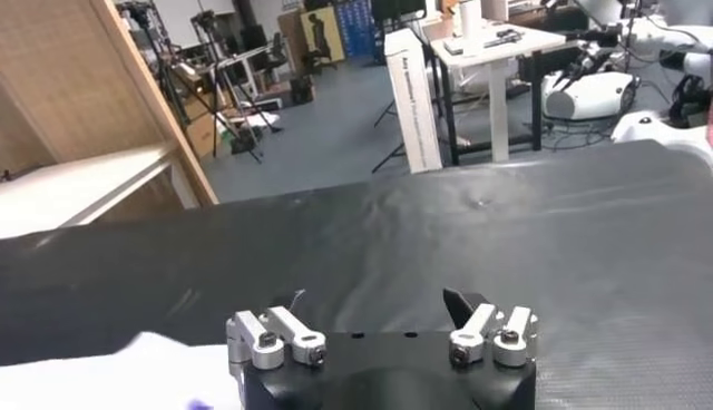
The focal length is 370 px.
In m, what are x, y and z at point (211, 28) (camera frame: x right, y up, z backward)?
(-1.453, 1.807, -3.592)

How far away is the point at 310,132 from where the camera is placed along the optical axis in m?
3.88

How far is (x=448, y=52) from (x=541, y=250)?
1.17 meters

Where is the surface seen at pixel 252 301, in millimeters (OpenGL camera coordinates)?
(-120, -102, -414)

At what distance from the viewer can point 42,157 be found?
161.9cm

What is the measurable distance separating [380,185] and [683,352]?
0.40 metres

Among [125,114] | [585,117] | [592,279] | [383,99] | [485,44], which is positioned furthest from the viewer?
[383,99]

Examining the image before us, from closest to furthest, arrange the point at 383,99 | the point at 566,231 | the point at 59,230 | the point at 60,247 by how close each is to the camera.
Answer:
the point at 566,231, the point at 60,247, the point at 59,230, the point at 383,99

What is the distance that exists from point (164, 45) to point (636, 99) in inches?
142.79

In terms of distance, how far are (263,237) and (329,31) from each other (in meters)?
6.66

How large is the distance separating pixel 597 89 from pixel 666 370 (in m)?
2.60

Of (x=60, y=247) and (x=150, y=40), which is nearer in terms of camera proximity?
(x=60, y=247)

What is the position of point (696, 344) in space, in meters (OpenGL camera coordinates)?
(0.238, -0.093, -0.255)

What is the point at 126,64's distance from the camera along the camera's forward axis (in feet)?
4.62

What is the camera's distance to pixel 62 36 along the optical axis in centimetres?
137.1

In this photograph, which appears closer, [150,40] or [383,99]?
[150,40]

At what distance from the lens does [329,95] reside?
521.9cm

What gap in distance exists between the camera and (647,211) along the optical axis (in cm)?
38.0

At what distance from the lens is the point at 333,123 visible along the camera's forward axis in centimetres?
394.3

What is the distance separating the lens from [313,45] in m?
6.33

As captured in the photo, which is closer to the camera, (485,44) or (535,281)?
(535,281)

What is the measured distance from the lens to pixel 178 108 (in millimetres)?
2856

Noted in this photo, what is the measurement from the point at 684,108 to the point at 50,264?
2244 millimetres
